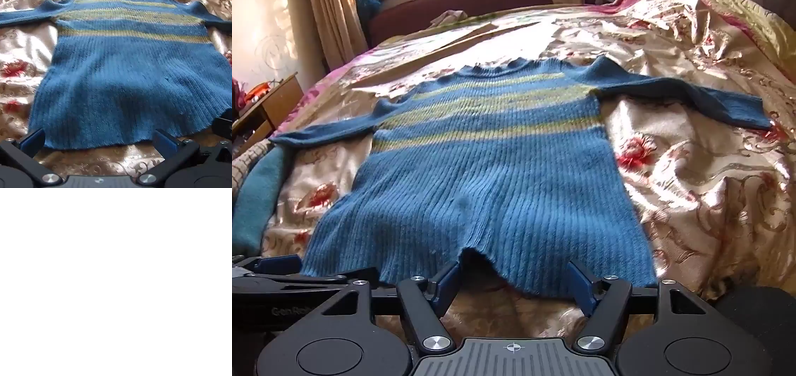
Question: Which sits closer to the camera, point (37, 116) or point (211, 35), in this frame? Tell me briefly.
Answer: Pretty sure it's point (37, 116).

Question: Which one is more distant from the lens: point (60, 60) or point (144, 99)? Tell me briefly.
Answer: Point (60, 60) lies farther out.

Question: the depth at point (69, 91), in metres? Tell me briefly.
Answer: Somewhere near 0.190m.

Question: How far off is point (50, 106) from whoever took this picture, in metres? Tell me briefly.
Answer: 0.180m, roughly.

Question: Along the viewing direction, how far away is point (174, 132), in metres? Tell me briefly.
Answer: Around 0.173m.

